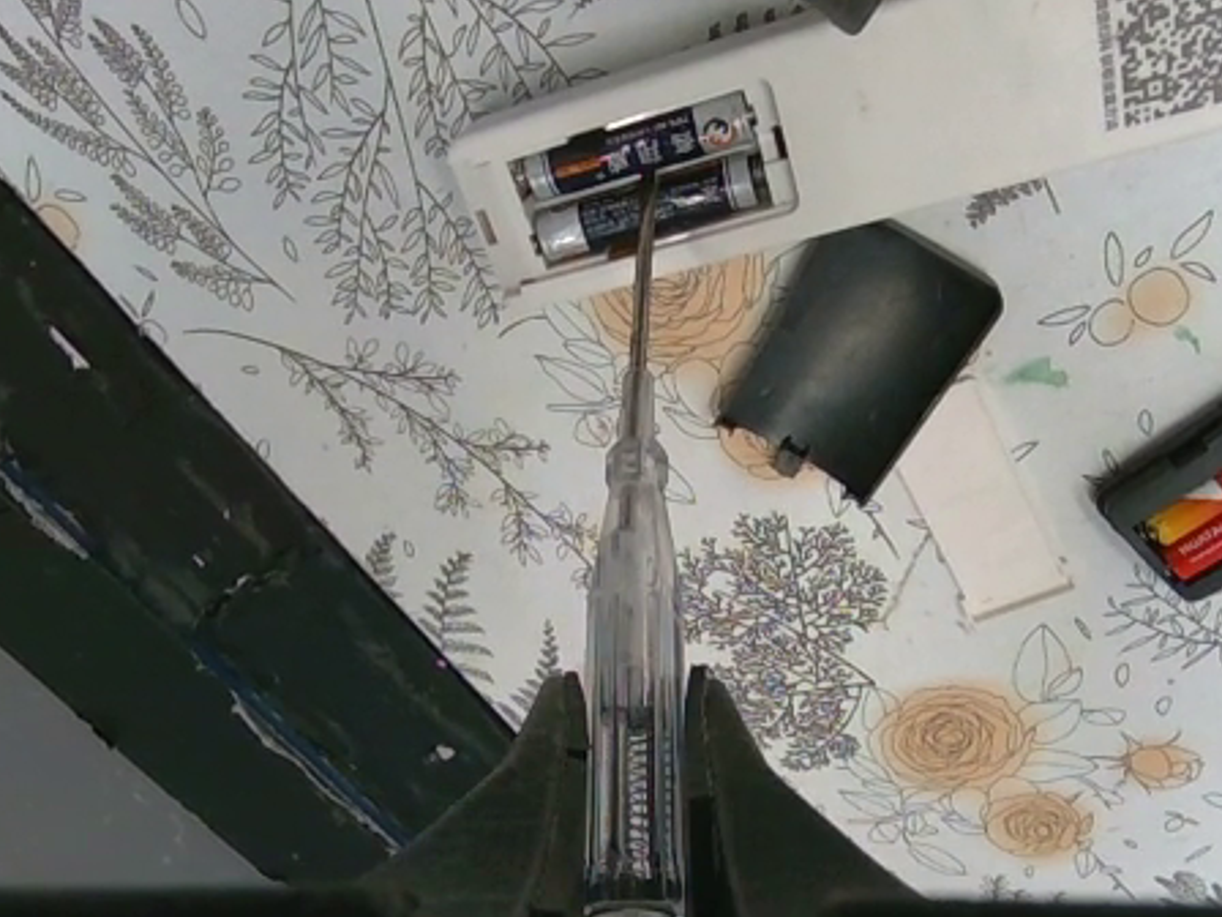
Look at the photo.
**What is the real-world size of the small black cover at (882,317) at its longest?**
0.059 meters

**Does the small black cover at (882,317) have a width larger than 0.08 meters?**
no

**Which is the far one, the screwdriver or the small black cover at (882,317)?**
the small black cover

